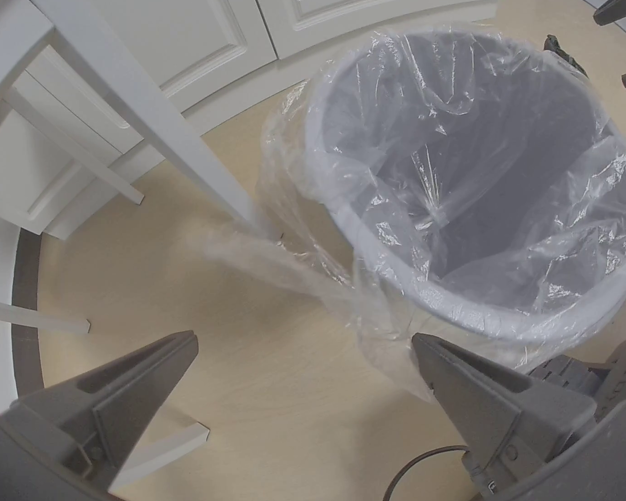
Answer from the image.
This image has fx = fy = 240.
Of the two, the spot at pixel (x=339, y=352) and the spot at pixel (x=138, y=151), the one nearest the camera is the spot at pixel (x=339, y=352).
Measured from the camera, the spot at pixel (x=322, y=433) is 280 millimeters away.
Of the spot at pixel (x=153, y=270) and the spot at pixel (x=304, y=324), the one with the larger depth is the spot at pixel (x=153, y=270).
The spot at pixel (x=175, y=292) lies at roughly 378 millimeters from the camera.
From the viewpoint of this photo, the spot at pixel (x=318, y=6) is 309 millimeters away.
The spot at pixel (x=153, y=270) lies at a distance from the spot at pixel (x=138, y=151) of about 278 millimeters.
